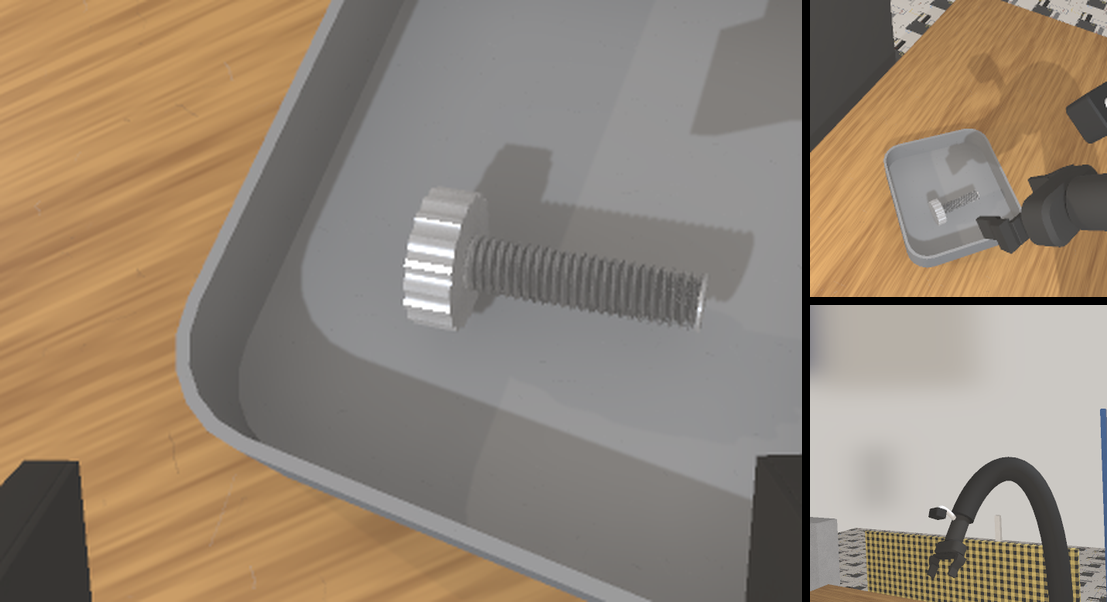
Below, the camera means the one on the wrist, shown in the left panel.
The distance of point [502, 393] from the bolt at [519, 272] is about 3.7 cm.
The distance of point [481, 601] from the tray at [621, 135] is about 13.8 cm.
The distance of point [465, 336] from point [613, 118] is about 7.9 cm.
The distance of point [54, 182] from point [235, 566] is about 14.4 cm.
